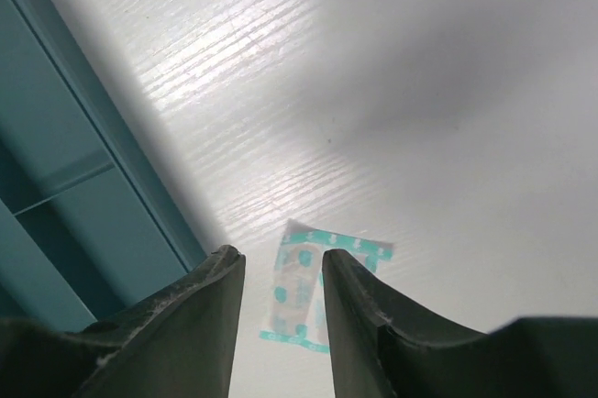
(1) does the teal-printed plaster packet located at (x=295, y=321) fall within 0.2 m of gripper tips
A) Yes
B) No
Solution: A
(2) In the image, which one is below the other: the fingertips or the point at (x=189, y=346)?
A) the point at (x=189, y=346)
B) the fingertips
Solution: A
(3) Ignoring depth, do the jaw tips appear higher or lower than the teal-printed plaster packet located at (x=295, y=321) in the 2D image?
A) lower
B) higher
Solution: B
